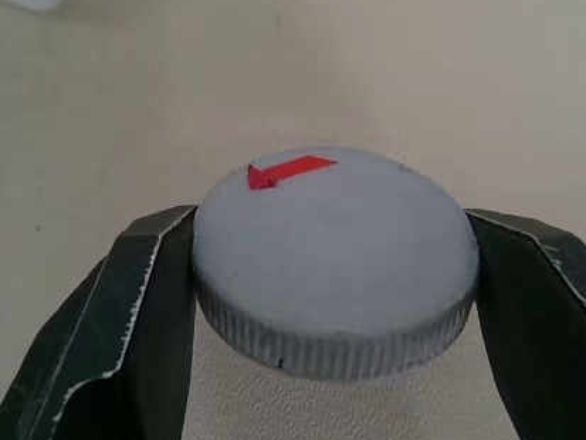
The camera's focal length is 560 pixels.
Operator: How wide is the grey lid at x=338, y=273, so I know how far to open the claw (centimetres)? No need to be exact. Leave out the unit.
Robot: 4
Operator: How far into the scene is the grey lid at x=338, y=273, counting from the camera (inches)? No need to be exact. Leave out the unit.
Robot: 3
